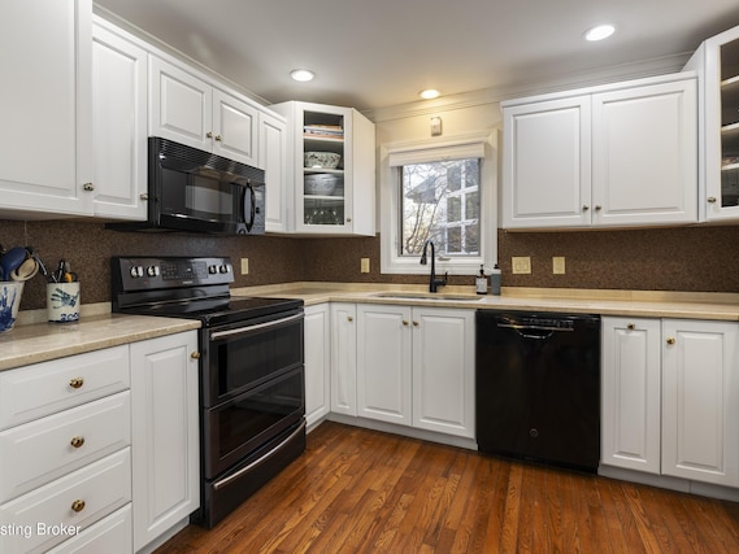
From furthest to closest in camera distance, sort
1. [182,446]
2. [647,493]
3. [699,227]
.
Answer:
1. [699,227]
2. [647,493]
3. [182,446]

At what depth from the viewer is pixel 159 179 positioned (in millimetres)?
1871

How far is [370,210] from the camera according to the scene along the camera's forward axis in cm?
332

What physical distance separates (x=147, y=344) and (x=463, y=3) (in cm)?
204

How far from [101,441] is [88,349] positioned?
0.32m

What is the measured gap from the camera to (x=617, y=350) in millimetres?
2184

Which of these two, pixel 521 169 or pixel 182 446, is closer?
pixel 182 446

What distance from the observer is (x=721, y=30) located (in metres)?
2.27

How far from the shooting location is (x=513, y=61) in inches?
102

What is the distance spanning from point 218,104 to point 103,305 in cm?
121

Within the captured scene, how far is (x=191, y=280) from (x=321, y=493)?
4.41 feet

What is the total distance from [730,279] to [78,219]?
3437mm

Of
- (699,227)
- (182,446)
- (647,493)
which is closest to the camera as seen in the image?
(182,446)

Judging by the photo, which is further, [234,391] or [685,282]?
[685,282]

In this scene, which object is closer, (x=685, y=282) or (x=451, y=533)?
(x=451, y=533)

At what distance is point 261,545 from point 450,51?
2.66m

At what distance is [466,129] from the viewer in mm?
3104

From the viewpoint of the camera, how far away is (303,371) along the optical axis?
2.48 meters

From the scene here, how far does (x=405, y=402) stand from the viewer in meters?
2.66

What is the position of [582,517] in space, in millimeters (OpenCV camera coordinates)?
(939, 1065, 1901)

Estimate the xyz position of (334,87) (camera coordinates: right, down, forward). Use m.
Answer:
(-0.25, -1.33, 2.93)

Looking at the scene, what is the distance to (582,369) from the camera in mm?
2220

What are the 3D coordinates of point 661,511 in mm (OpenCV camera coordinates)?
(1325, 1070, 1968)
